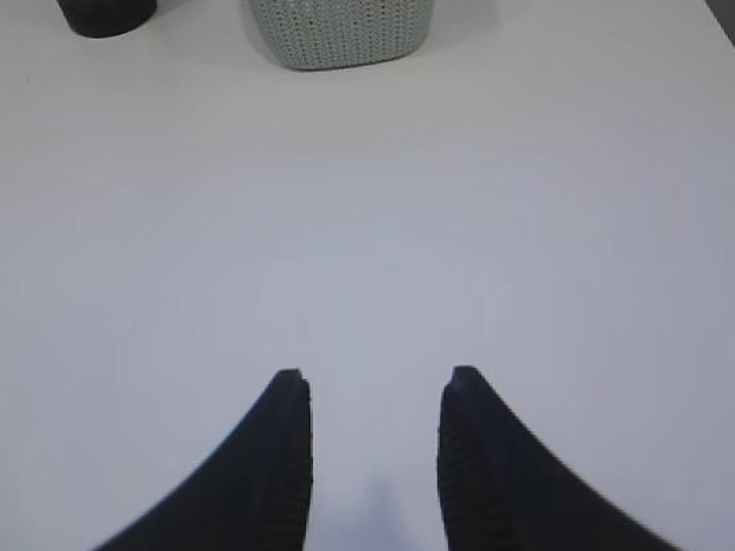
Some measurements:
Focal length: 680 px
Q1. Seen from my wrist camera, is the basket located at (316, 28) above or below my line, and how far (m)?
A1. up 0.014

Q2. How far apart sideways are the gripper tips and the basket located at (316, 28), and in what direction (m)?
A2. left 0.030

Q3. How far should the end effector advance along its axis to be level with the basket located at (316, 28) (m)?
A3. 0.413

